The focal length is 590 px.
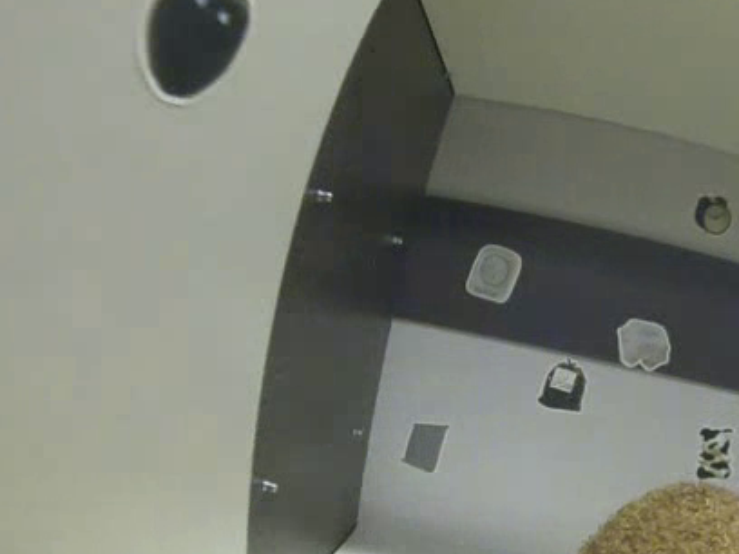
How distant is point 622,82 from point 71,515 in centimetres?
41.3

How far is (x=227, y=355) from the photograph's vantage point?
0.614 ft

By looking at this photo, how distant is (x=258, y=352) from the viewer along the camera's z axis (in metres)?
0.208

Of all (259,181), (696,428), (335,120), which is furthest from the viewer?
(696,428)

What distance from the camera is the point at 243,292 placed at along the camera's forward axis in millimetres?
191

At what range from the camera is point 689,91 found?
1.126 feet

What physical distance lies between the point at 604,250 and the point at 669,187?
84 mm

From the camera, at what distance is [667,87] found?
0.351 metres

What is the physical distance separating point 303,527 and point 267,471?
4.06 inches

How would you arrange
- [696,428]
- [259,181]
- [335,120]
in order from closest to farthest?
1. [259,181]
2. [335,120]
3. [696,428]

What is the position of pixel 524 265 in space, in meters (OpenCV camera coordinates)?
(0.123, -0.013, 0.458)

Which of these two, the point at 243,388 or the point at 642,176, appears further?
the point at 642,176

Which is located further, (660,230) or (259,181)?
(660,230)

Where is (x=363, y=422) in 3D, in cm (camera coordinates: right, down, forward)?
(-0.7, 13.2, 45.6)

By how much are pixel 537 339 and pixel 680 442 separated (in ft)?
0.526

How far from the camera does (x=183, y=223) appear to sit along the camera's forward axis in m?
0.152

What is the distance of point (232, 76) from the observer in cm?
15.3

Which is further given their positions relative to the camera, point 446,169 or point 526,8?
point 446,169

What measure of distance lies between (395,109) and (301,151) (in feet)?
0.525

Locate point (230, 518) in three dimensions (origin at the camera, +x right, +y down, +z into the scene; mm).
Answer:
(-57, 98, 199)

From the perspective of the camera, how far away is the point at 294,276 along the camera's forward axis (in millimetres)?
264

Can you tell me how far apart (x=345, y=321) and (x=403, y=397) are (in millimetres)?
162

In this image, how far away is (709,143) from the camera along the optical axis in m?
0.414
